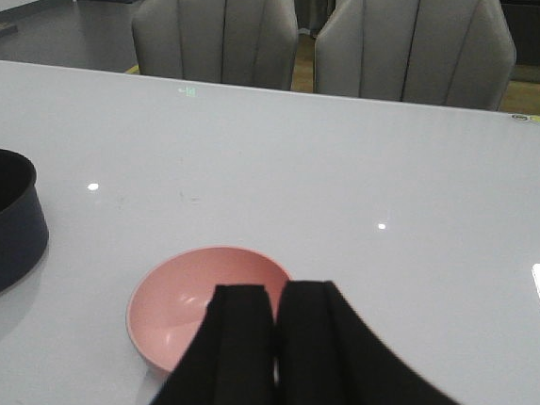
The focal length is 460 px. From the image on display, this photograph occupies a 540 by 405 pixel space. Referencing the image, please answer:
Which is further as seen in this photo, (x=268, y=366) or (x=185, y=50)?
(x=185, y=50)

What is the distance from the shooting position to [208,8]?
124.1 centimetres

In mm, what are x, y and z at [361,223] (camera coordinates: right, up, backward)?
(108, -25, -546)

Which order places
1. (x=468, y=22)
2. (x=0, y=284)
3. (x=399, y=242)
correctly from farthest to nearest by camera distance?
(x=468, y=22) → (x=399, y=242) → (x=0, y=284)

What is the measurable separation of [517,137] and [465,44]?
1.525 ft

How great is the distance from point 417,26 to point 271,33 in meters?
0.362

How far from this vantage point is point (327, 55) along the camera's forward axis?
1110 millimetres

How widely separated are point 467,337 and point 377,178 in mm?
265

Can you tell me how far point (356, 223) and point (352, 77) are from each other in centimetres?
70.6

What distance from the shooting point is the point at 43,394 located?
36.9cm

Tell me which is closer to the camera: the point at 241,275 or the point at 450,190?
the point at 241,275

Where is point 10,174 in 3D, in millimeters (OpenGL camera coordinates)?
(-305, 33, -548)

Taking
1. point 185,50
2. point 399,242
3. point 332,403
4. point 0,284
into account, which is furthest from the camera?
point 185,50

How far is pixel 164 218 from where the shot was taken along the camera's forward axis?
0.557 metres

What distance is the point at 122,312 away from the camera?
0.436 m

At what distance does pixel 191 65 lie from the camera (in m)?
1.278

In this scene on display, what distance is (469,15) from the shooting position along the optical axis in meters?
1.073

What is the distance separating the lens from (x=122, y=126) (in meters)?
0.778

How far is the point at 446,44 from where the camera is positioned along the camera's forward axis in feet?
3.648

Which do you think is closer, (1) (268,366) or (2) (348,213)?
(1) (268,366)

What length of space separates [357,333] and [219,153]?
2.018 ft

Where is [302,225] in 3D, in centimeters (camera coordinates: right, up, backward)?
(3.9, -2.7, -54.4)

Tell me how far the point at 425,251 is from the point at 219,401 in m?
0.465
